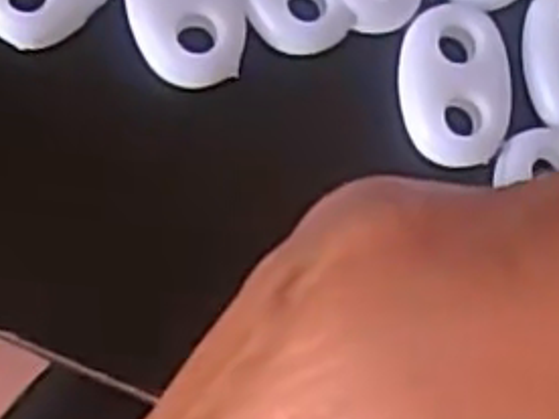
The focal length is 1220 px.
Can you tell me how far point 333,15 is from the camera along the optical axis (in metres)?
0.17

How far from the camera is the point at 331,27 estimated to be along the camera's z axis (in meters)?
0.17

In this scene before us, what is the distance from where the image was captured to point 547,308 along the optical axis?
0.302ft

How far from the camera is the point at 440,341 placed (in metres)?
0.09

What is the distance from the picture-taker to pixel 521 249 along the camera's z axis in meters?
0.10

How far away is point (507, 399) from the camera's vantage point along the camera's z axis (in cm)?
9.0

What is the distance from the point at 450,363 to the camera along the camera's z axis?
0.09 m

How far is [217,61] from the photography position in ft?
0.55
